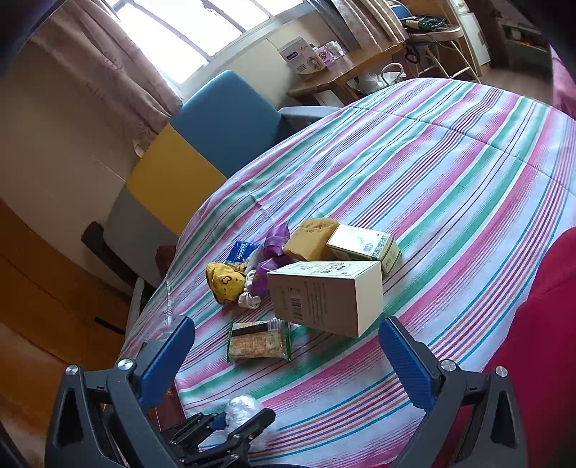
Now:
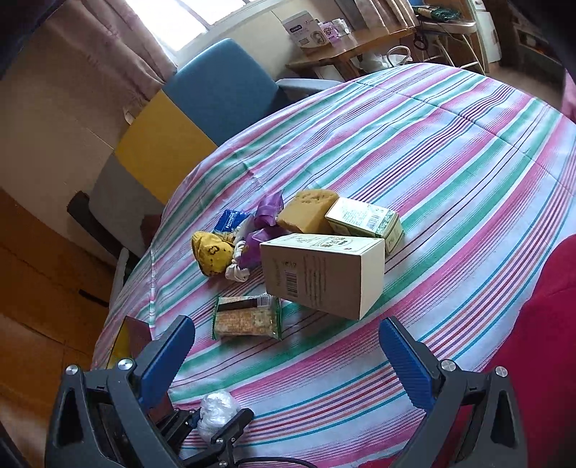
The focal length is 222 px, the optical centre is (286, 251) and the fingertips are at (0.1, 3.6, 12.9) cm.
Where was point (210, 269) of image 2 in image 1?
[224, 297]
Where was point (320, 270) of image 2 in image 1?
[320, 294]
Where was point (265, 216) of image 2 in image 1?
[273, 246]
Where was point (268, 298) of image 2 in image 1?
[277, 322]
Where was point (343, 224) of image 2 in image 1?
[343, 250]
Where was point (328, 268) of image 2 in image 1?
[326, 292]
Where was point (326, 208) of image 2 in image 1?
[327, 236]
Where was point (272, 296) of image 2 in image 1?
[281, 320]
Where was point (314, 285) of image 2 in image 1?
[316, 308]
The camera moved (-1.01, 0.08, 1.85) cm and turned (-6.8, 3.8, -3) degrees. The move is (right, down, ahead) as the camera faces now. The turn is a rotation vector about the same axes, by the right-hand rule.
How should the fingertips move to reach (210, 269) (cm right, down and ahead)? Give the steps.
In image 1: (224, 297)
Lens distortion: small
Corrected for the turn = (224, 297) rotated by (6.8, -3.8, 3) degrees = (207, 267)
Disparity in x = 207 - 210 = -3 px, too small to triangulate
Depth by eye ≈ 29.3 cm
Right of the camera ≈ -10.5 cm
Down from the camera ≈ 2.4 cm
Offset = (right, down, depth) - fingertips = (-10.5, 2.4, 29.3) - (0.1, 3.6, 12.9) = (-10.6, -1.2, 16.4) cm
Between the fingers? no
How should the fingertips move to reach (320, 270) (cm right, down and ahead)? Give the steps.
In image 1: (320, 294)
Lens distortion: small
Corrected for the turn = (320, 294) rotated by (6.8, -3.8, 3) degrees = (303, 268)
Disparity in x = 303 - 320 = -17 px
Pixels from centre = 303 - 286 = 17 px
Depth = (focal length × move right - pixels from centre × move ahead) / disparity = (222 × (-1.01) - 17 × 1.85) / (-17) = (-224.22 - 31.45) / (-17) = -255.67 / (-17) = 15.0 cm
Right of the camera = (x - centre x) × depth / focal length = (320 - 286) × 15.0 / 222 = 2.3 cm
Down from the camera = (y - centre y) × depth / focal length = (270 - 251) × 15.0 / 222 = 1.3 cm
Offset = (right, down, depth) - fingertips = (2.3, 1.3, 15.0) - (0.1, 3.6, 12.9) = (2.2, -2.3, 2.1) cm
Between the fingers? no
